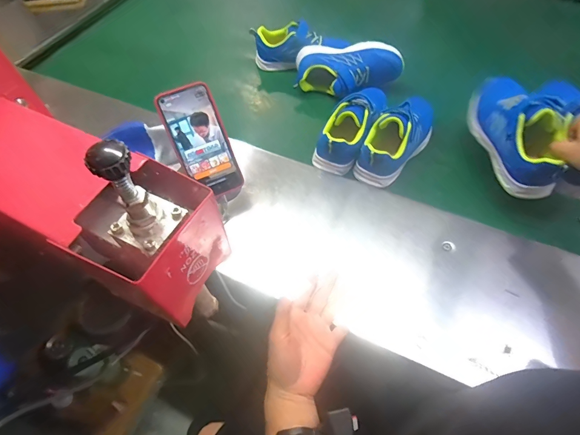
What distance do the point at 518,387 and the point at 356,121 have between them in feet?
1.435

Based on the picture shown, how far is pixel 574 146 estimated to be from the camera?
437 mm

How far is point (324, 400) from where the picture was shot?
16.08 inches

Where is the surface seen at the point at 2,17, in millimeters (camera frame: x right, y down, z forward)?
(-1039, -724, 1252)

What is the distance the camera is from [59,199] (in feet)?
0.702

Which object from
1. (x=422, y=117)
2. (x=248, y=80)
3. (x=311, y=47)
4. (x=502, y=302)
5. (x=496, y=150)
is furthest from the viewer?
(x=248, y=80)

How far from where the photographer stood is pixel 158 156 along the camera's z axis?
0.528 meters

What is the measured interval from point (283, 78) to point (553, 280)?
608 mm

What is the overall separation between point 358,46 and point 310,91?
0.418ft

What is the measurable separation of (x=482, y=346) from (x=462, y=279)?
8.9 cm

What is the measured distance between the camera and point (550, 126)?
0.481m

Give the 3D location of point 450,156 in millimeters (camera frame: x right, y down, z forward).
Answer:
(283, -107, 611)

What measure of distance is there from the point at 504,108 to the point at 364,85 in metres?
0.259

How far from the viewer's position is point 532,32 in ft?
3.056

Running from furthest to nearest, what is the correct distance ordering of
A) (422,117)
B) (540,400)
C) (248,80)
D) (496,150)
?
(248,80), (422,117), (496,150), (540,400)

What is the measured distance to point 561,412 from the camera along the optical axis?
0.247 metres

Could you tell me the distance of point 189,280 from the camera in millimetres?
233

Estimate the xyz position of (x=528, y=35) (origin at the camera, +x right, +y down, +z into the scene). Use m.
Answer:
(0.649, -0.497, 0.945)

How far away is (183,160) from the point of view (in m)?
0.503

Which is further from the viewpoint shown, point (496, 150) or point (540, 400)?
point (496, 150)

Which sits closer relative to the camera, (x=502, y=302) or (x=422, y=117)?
(x=502, y=302)

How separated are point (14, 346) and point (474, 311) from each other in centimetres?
53.4
